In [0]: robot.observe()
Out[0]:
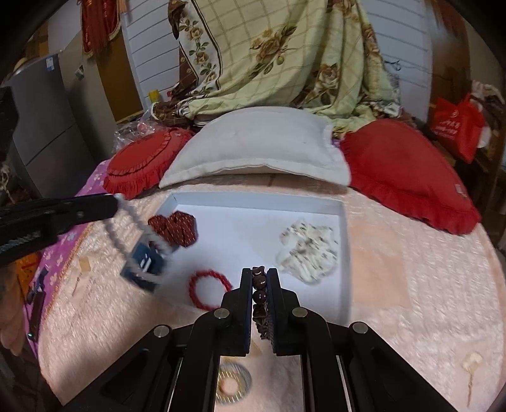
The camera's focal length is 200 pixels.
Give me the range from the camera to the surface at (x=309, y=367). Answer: That's 50 mm.
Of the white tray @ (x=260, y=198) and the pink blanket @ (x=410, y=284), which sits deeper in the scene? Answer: The white tray is further.
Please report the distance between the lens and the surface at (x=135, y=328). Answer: It's 224 mm away.
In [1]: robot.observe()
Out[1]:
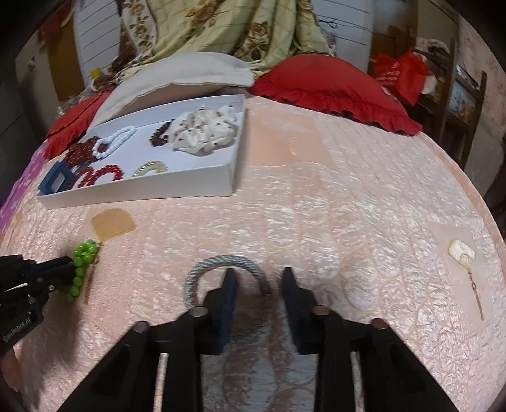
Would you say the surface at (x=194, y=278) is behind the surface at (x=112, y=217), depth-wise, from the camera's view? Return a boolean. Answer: false
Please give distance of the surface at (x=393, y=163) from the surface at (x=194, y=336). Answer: They're about 287 mm apart.
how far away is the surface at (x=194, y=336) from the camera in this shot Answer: Around 64 mm.
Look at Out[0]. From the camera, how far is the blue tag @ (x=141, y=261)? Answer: 266 mm from the camera.
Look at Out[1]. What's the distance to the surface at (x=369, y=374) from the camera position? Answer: It's 48 mm away.
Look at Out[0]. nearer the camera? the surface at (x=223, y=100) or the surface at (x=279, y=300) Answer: The surface at (x=279, y=300) is in front.
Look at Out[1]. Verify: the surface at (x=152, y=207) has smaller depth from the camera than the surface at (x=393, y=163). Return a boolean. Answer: true
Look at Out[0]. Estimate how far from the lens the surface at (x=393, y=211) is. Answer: About 305 mm.
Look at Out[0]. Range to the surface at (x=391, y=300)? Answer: It's roughly 203 mm from the lens.
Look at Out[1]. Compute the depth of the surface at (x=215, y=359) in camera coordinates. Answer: The depth is 94 mm.
